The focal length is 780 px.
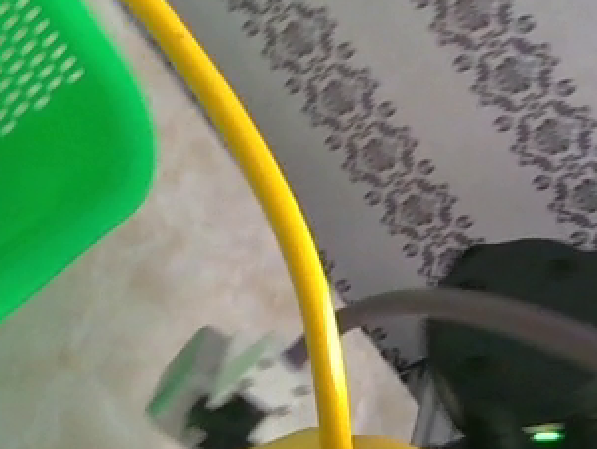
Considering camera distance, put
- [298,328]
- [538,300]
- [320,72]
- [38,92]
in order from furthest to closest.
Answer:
[320,72] > [298,328] > [38,92] > [538,300]

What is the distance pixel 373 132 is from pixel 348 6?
10.7 centimetres

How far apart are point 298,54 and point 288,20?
0.095 feet

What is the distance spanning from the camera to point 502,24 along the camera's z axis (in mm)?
586

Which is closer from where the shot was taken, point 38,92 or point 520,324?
point 520,324

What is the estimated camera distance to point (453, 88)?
24.41 inches

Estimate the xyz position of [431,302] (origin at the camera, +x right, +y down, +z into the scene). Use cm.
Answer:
(3.6, 2.1, 21.0)

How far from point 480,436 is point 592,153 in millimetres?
460

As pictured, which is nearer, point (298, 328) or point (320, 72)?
point (298, 328)

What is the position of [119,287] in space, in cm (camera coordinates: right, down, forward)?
(-10.4, 3.6, 46.4)

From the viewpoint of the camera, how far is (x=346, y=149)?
0.67 m

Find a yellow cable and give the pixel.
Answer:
(252, 161)

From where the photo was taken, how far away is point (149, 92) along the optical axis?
1.879ft

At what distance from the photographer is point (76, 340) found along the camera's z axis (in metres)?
0.42

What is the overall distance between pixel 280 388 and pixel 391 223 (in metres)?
0.45

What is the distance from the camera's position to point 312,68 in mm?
650

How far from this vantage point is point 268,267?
0.59 meters

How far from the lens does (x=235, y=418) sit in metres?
0.24
